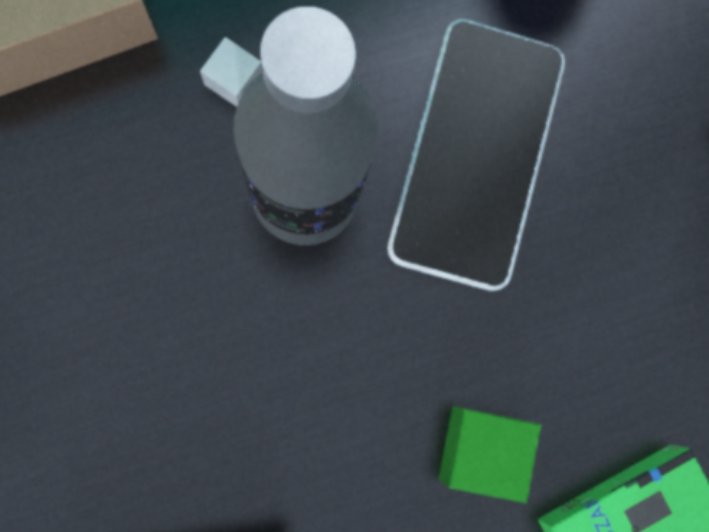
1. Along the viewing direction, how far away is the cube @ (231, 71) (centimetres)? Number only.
51.3
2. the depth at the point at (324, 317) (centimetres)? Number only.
52.4
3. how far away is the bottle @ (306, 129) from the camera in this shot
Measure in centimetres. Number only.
33.7
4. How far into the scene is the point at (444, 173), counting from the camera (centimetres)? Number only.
52.9
